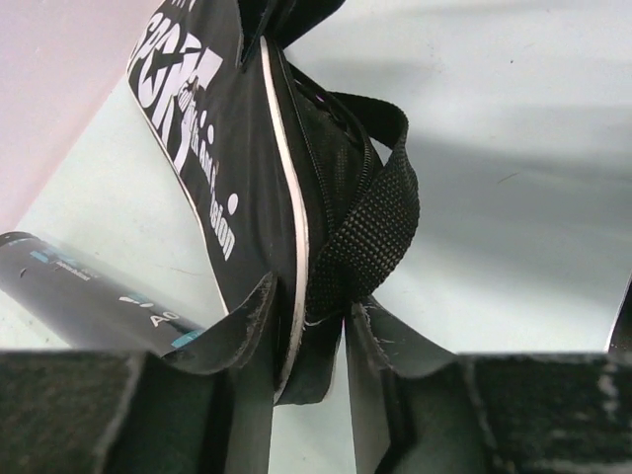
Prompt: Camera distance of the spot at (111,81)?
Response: 64.1 centimeters.

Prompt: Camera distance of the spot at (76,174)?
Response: 54.5 centimeters.

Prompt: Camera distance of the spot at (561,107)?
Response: 26.4 centimeters.

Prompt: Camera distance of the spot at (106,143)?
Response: 54.5 centimeters.

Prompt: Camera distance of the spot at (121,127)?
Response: 54.4 centimeters.

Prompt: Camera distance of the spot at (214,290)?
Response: 32.9 centimeters.

